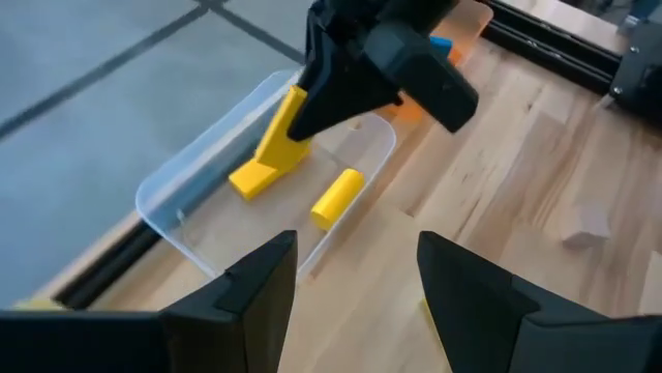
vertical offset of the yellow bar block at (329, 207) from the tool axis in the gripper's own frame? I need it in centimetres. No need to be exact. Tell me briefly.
Move the gripper 7 centimetres down.
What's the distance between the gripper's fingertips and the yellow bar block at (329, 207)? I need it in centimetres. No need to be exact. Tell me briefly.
approx 21 centimetres
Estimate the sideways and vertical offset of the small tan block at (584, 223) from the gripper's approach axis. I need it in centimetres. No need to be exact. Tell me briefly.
It's 24 centimetres right and 9 centimetres down.
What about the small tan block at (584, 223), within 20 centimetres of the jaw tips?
nope
